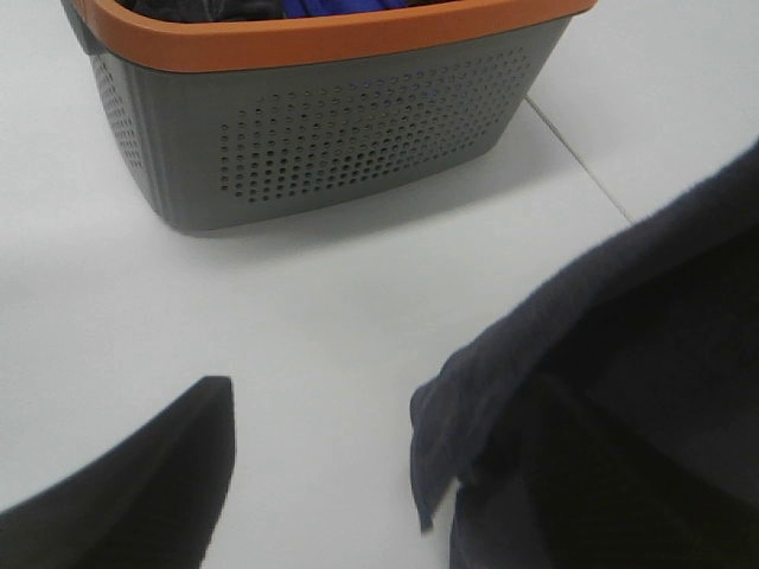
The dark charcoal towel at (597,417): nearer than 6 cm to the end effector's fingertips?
Yes.

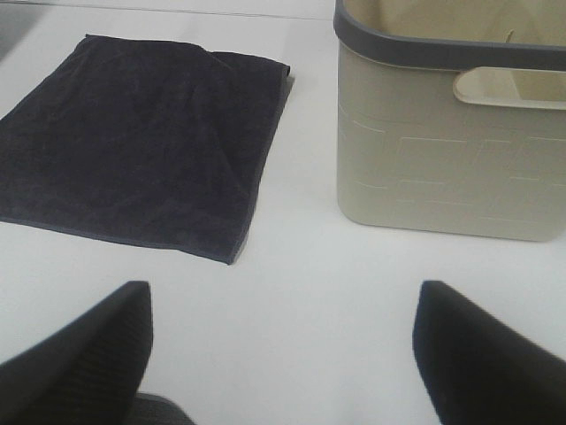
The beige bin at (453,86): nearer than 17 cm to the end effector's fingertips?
No.

